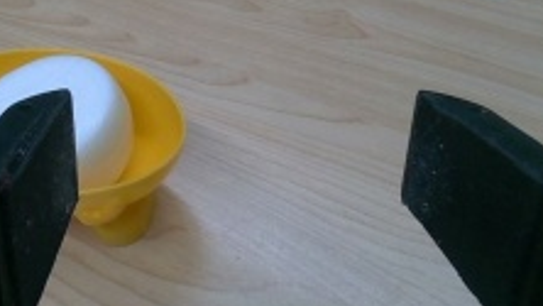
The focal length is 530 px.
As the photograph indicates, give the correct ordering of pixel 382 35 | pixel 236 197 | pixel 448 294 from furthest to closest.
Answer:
pixel 382 35 → pixel 236 197 → pixel 448 294

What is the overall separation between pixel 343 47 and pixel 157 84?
0.13m

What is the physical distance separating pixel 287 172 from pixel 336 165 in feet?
0.08

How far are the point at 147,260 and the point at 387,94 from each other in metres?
0.15

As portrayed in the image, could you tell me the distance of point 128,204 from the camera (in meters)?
0.23

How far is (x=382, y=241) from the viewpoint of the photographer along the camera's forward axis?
0.24m

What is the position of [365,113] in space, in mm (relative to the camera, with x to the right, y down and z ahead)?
(48, -21, 287)

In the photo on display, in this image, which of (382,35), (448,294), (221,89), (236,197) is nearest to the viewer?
(448,294)

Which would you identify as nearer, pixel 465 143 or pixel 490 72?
pixel 465 143

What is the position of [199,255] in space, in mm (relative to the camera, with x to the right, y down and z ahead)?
(-33, 46, 239)

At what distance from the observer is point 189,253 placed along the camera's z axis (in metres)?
0.24

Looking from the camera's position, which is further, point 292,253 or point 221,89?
point 221,89

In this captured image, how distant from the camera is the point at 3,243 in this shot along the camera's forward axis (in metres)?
0.07

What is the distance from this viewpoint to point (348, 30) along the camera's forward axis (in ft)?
1.06

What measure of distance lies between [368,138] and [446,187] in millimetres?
185

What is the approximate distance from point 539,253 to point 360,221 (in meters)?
0.17

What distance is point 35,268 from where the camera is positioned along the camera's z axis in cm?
7.6

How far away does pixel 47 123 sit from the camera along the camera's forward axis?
0.08 meters

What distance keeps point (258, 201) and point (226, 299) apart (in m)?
0.05

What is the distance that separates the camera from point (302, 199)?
0.842 feet

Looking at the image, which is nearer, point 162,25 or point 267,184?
point 267,184

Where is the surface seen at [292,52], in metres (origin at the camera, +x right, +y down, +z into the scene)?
(0.012, -0.059, 0.313)

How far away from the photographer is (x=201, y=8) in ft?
1.10
